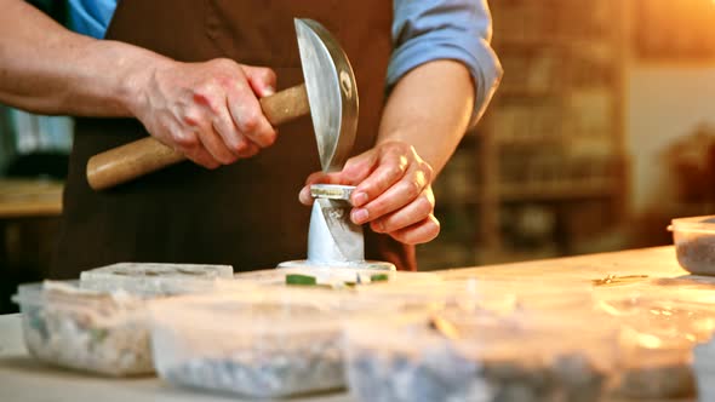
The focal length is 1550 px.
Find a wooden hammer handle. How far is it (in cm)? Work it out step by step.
Position in the image: (167, 156)
Edge pixels: (87, 178), (305, 98)
Size in pixels = √((305 - 87)² + (178 - 98)²) = 232 px
Physical size ≈ 21.7 cm
Depth = focal length · physical size / size in pixels = 1550 · 21.7 / 232 = 145.0 cm
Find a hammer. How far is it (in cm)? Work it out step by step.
Position in the image: (276, 107)
Edge pixels: (87, 179), (354, 80)
Size in pixels = √((354 - 87)² + (179 - 80)²) = 285 px
Physical size ≈ 24.3 cm
Depth = focal length · physical size / size in pixels = 1550 · 24.3 / 285 = 132.2 cm
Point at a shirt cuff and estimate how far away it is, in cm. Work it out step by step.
Position in the image: (452, 51)
Edge pixels: (399, 47), (501, 76)
Size in pixels = √((501 - 399)² + (76 - 47)²) = 106 px
Physical size ≈ 11.2 cm
Depth = focal length · physical size / size in pixels = 1550 · 11.2 / 106 = 163.8 cm
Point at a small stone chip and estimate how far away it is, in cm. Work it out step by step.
Position in the image: (332, 191)
Edge pixels: (310, 190), (352, 193)
Size in pixels = √((352 - 310)² + (193 - 190)²) = 42 px
Physical size ≈ 3.5 cm
Depth = focal length · physical size / size in pixels = 1550 · 3.5 / 42 = 129.2 cm
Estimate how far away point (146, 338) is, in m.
1.040
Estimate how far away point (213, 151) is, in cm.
137.4
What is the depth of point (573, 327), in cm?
94.2
